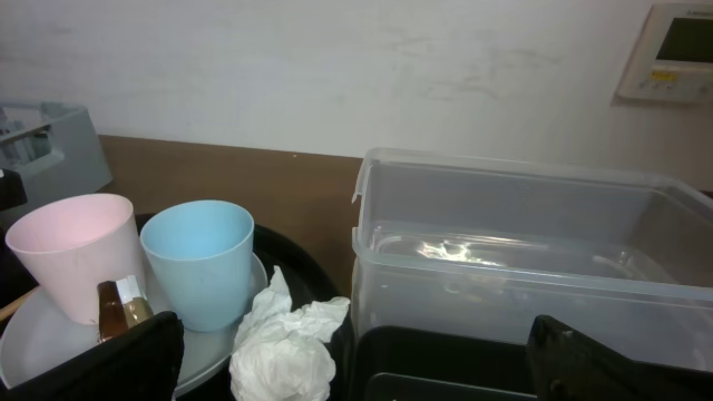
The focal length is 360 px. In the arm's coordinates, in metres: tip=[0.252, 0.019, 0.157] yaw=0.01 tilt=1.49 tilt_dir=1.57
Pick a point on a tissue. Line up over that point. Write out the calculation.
Tissue: at (283, 369)
Where the gripper would land: below the image
Error right in the image ~ -0.036 m
Error up in the image ~ 0.076 m
Image right, in the arm's axes = (cos(yaw), sin(yaw)) = (cos(0.01), sin(0.01)) = (1.000, 0.010)
Image up, in the arm's axes = (-sin(yaw), cos(yaw)) = (-0.010, 1.000)
Move = error right * image right + error up * image up = -0.036 * (1.000, 0.010) + 0.076 * (-0.010, 1.000) = (-0.037, 0.076) m
New position = tip + move = (0.252, 0.019) + (-0.037, 0.076) = (0.215, 0.095) m
Distance to move = sqrt((-0.037)**2 + 0.076**2) = 0.085 m
Lined up before moving (within 0.02 m)? 0.085 >= 0.02, so no
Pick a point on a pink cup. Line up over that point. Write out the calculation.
Pink cup: at (75, 251)
Where the gripper would land: below the image
Error right in the image ~ -0.180 m
Error up in the image ~ 0.124 m
Image right, in the arm's axes = (cos(yaw), sin(yaw)) = (cos(0.01), sin(0.01)) = (1.000, 0.010)
Image up, in the arm's axes = (-sin(yaw), cos(yaw)) = (-0.010, 1.000)
Move = error right * image right + error up * image up = -0.180 * (1.000, 0.010) + 0.124 * (-0.010, 1.000) = (-0.181, 0.122) m
New position = tip + move = (0.252, 0.019) + (-0.181, 0.122) = (0.071, 0.141) m
Distance to move = sqrt((-0.181)**2 + 0.122**2) = 0.218 m
Lined up before moving (within 0.02 m)? 0.218 >= 0.02, so no
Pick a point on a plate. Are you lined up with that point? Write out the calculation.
Plate: at (42, 340)
Where the gripper would land: below the image
Error right in the image ~ -0.222 m
Error up in the image ~ 0.114 m
Image right, in the arm's axes = (cos(yaw), sin(yaw)) = (cos(0.01), sin(0.01)) = (1.000, 0.010)
Image up, in the arm's axes = (-sin(yaw), cos(yaw)) = (-0.010, 1.000)
Move = error right * image right + error up * image up = -0.222 * (1.000, 0.010) + 0.114 * (-0.010, 1.000) = (-0.223, 0.112) m
New position = tip + move = (0.252, 0.019) + (-0.223, 0.112) = (0.029, 0.131) m
Distance to move = sqrt((-0.223)**2 + 0.112**2) = 0.250 m
Lined up (within 0.02 m)? 0.250 >= 0.02, so no
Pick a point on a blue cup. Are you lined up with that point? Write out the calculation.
Blue cup: at (196, 237)
Where the gripper would land: below the image
Error right in the image ~ -0.122 m
Error up in the image ~ 0.173 m
Image right, in the arm's axes = (cos(yaw), sin(yaw)) = (cos(0.01), sin(0.01)) = (1.000, 0.010)
Image up, in the arm's axes = (-sin(yaw), cos(yaw)) = (-0.010, 1.000)
Move = error right * image right + error up * image up = -0.122 * (1.000, 0.010) + 0.173 * (-0.010, 1.000) = (-0.124, 0.172) m
New position = tip + move = (0.252, 0.019) + (-0.124, 0.172) = (0.128, 0.191) m
Distance to move = sqrt((-0.124)**2 + 0.172**2) = 0.212 m
Lined up (within 0.02 m)? 0.212 >= 0.02, so no
